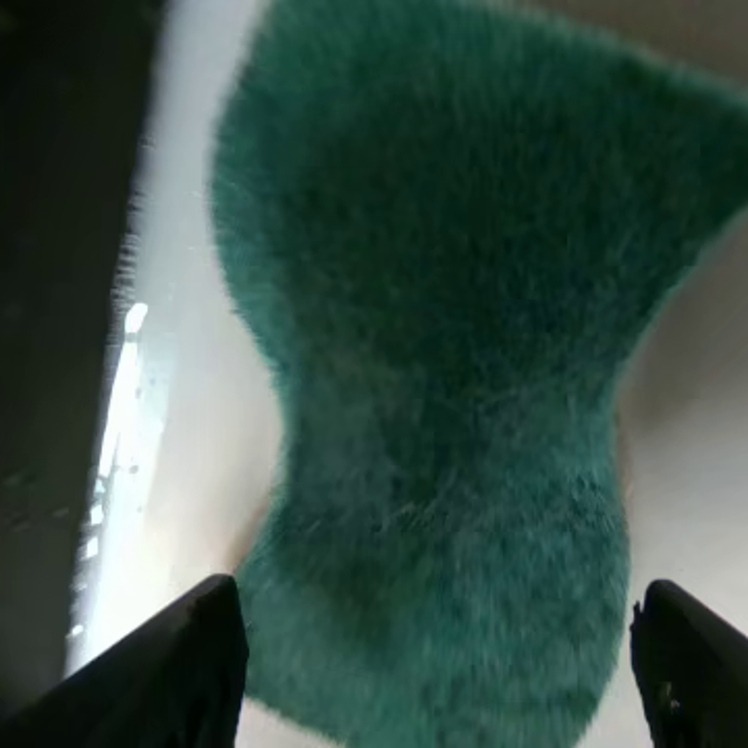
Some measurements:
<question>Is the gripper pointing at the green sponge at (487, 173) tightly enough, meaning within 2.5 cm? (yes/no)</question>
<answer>No</answer>
